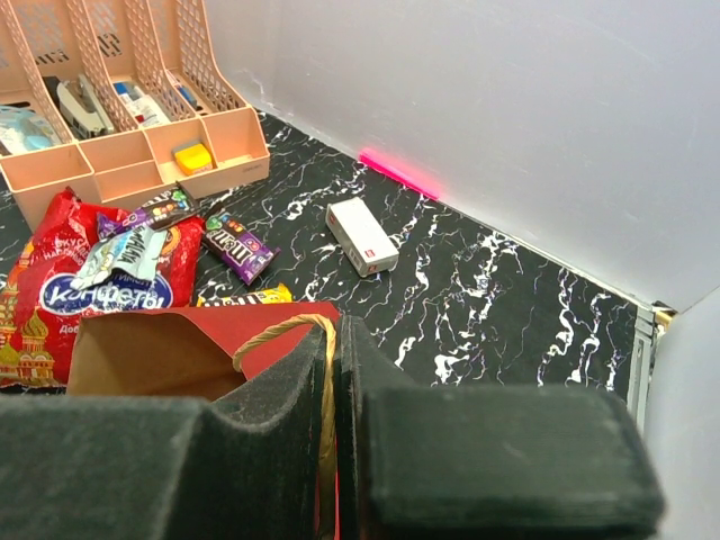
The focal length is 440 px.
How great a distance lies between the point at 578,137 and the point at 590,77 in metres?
0.08

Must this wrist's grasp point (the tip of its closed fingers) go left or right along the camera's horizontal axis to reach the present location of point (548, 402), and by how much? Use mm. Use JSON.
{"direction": "right", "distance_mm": 23}

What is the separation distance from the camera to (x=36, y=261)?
1.484 feet

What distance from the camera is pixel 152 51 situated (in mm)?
679

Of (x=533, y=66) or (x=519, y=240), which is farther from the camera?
(x=519, y=240)

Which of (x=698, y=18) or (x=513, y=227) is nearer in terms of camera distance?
(x=698, y=18)

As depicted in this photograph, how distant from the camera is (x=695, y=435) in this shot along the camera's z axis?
1.679 feet

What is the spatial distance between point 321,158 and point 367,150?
85 mm

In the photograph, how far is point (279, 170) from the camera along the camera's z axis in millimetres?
717

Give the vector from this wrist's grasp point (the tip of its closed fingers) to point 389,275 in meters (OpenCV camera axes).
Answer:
(0.049, -0.016, 0.478)

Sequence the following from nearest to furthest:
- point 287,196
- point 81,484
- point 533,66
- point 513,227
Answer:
point 81,484
point 533,66
point 287,196
point 513,227

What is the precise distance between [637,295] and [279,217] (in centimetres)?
58.1

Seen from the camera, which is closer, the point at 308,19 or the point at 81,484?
the point at 81,484

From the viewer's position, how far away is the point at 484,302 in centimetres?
63.2

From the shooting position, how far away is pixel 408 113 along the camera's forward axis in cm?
70.8

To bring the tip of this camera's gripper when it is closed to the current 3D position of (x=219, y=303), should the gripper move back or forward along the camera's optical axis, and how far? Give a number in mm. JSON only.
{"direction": "forward", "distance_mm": 371}

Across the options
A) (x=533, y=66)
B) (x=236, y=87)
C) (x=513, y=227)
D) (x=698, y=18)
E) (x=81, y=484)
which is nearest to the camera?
(x=81, y=484)

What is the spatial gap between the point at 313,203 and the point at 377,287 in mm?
179

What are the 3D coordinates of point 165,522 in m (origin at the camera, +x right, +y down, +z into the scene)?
(-0.014, 0.018, 0.031)

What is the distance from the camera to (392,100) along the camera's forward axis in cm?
71.0

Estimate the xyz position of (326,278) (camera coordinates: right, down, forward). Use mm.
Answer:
(-46, 6, 599)

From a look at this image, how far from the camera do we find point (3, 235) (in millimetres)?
535

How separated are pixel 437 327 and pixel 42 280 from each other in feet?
1.47

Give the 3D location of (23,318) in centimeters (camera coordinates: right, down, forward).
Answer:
(-31.8, 4.2, 41.1)

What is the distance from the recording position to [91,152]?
21.67 inches

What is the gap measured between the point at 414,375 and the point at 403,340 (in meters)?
0.05

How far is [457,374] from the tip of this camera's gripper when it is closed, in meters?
0.43
